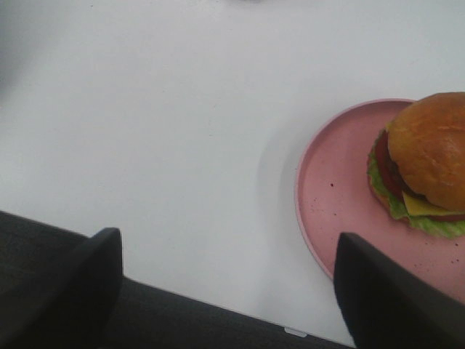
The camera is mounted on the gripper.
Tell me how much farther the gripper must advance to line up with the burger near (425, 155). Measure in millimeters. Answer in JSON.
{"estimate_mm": 161}
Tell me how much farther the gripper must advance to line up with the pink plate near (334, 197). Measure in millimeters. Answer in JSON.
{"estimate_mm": 205}
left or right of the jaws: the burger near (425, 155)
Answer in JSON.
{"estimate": "right"}
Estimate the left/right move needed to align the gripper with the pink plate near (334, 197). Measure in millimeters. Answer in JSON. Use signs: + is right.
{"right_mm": 100}
